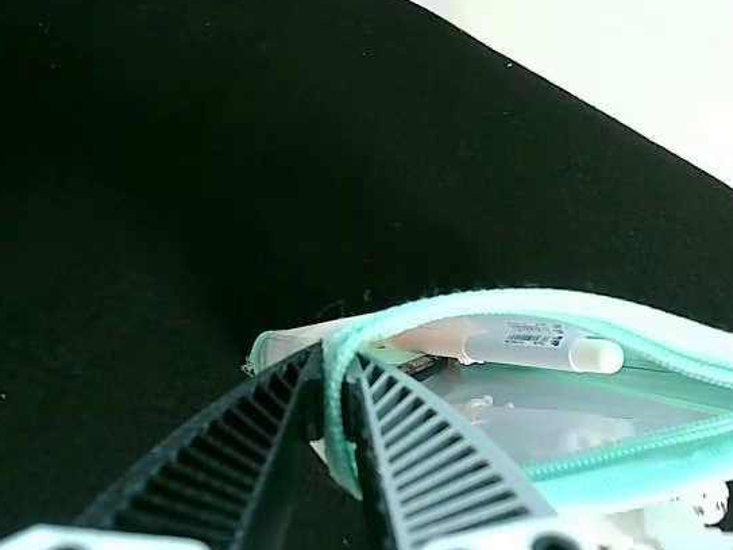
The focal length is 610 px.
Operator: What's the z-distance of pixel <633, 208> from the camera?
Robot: ~31.8 cm
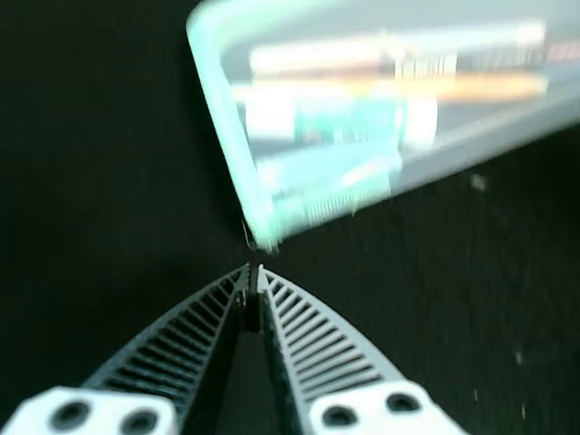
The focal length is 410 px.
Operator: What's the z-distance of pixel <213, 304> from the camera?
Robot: ~11.3 cm
